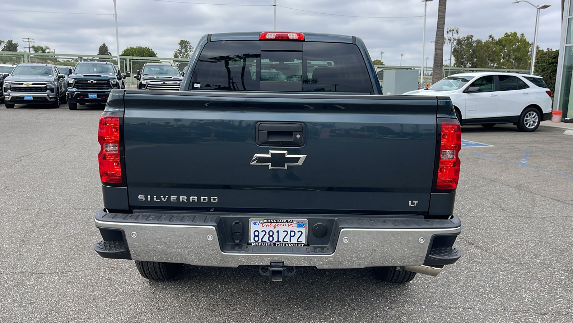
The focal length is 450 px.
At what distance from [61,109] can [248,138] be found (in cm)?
1928

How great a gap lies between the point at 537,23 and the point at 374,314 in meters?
33.5

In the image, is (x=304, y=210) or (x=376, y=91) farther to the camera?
(x=376, y=91)

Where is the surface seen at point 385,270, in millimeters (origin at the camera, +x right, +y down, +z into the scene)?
(796, 874, 3598)

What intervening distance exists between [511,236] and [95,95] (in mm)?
17609

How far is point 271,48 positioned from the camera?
13.6 feet

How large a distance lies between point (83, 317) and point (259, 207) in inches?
58.5

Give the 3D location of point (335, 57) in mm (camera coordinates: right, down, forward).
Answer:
(457, -979, 4211)

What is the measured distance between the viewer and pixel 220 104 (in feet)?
8.89

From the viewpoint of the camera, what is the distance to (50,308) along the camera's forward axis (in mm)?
3205

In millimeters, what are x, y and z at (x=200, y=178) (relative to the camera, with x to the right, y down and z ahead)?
(-530, 107, 2756)

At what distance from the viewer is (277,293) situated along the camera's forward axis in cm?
351

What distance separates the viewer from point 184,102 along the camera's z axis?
2705 mm

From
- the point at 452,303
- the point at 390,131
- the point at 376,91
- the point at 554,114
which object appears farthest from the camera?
the point at 554,114

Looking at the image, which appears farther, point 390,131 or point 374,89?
point 374,89

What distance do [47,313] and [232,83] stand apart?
7.76 ft

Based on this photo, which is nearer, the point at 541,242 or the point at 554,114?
the point at 541,242

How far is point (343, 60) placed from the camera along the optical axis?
421cm

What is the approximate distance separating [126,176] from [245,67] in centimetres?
183

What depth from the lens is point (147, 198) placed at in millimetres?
2799

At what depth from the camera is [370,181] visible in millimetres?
2762

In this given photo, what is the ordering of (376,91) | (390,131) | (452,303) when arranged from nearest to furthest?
(390,131), (452,303), (376,91)

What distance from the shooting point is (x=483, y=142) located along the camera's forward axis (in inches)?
469
